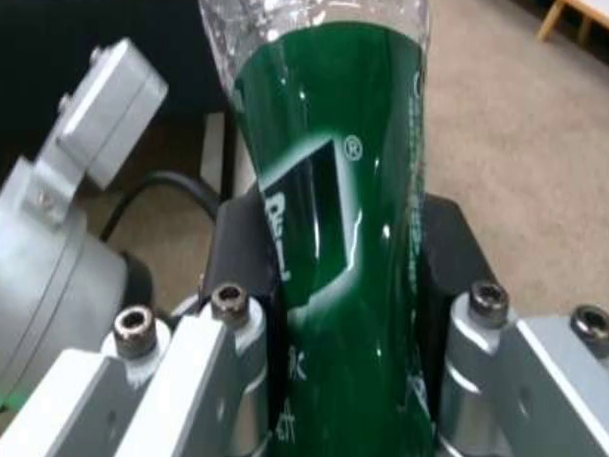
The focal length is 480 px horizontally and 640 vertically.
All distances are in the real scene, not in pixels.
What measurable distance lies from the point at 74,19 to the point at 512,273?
0.797m

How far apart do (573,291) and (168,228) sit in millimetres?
746

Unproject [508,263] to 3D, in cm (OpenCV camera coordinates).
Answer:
(38.8, 4.9, 92.7)

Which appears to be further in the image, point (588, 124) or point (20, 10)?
point (588, 124)

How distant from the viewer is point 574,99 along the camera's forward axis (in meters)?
1.466

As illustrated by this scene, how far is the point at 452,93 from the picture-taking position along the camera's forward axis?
1367mm

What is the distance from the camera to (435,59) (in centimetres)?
150.1

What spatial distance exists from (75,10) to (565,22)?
6.373ft

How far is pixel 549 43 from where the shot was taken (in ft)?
5.759

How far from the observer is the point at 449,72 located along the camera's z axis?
1453mm

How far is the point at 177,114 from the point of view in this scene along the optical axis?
0.698 meters

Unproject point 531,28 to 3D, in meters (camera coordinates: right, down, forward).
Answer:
(0.871, -0.577, 1.836)

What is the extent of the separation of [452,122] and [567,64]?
0.684m

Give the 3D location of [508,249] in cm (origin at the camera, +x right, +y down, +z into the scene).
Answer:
(39.9, 3.0, 95.4)

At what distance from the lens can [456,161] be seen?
1138mm

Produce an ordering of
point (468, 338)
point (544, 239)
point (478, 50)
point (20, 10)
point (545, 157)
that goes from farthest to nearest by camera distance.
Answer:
point (478, 50) → point (545, 157) → point (544, 239) → point (20, 10) → point (468, 338)

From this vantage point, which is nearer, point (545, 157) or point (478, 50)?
point (545, 157)

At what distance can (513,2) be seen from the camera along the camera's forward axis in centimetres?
200.1

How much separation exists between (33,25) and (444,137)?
36.44 inches

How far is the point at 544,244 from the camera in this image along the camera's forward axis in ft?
3.223

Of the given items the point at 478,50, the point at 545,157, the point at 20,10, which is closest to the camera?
the point at 20,10
